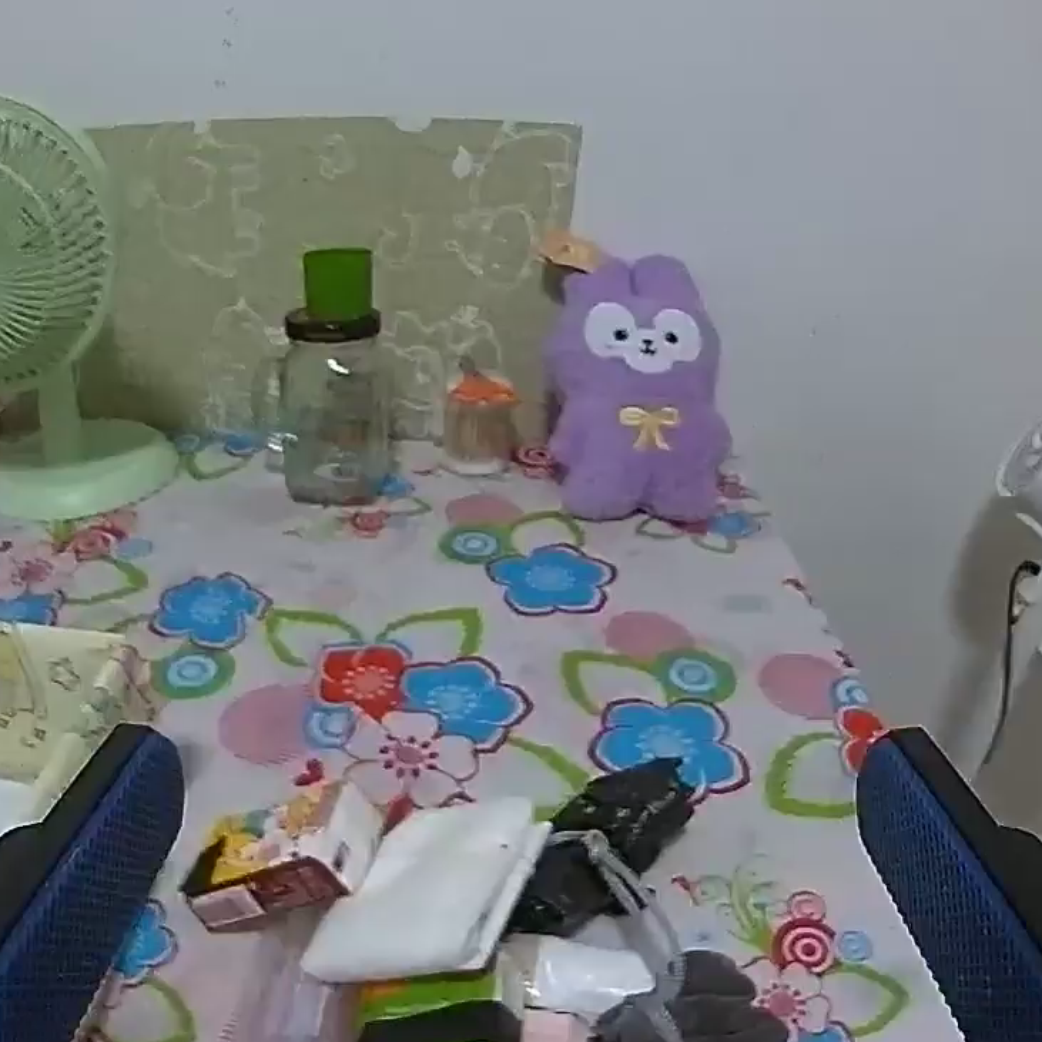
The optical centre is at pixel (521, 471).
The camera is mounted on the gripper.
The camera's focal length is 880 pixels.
so where's the purple plush rabbit relative to the camera? x, y, z please, in cm, axes x right, y down, z forward.
Answer:
[8.7, -10.9, 65.5]
